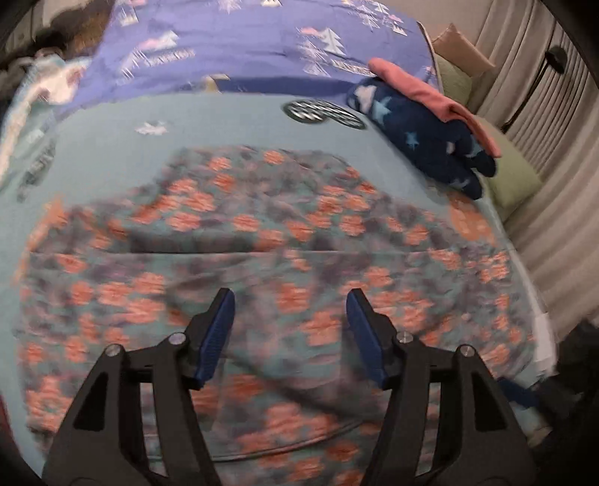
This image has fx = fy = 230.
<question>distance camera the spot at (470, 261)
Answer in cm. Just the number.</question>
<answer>20.2</answer>
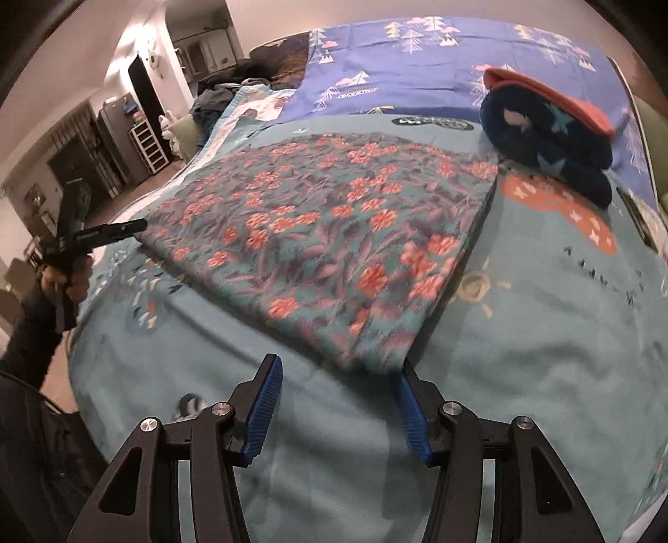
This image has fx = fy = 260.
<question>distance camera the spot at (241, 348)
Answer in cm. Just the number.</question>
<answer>14.5</answer>
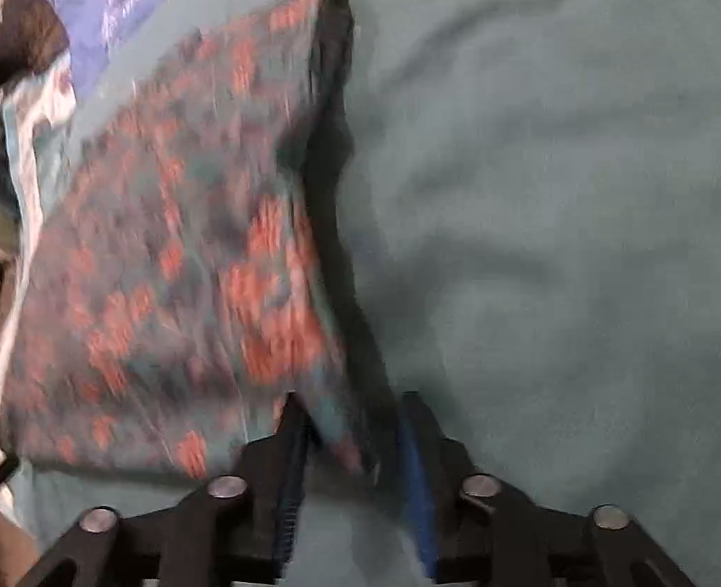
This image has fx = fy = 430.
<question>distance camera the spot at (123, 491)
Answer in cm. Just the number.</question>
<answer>18.5</answer>
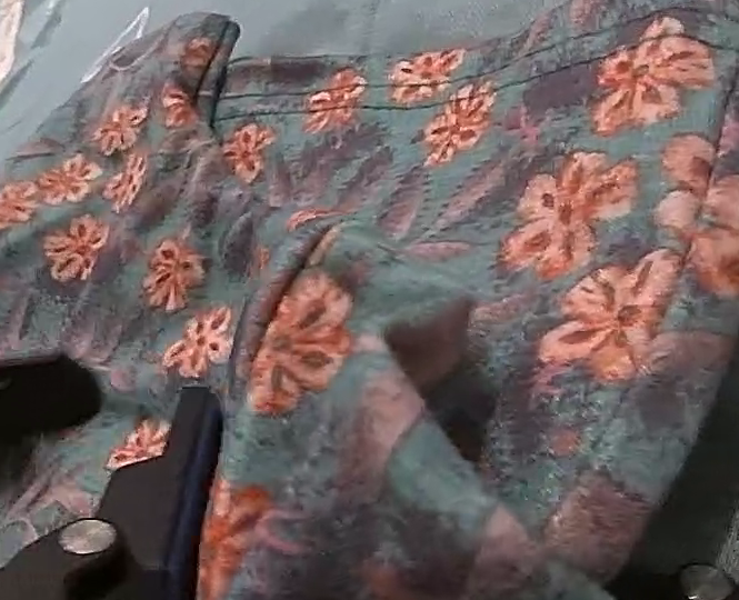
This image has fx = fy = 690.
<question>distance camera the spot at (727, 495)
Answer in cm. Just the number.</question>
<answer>7.8</answer>
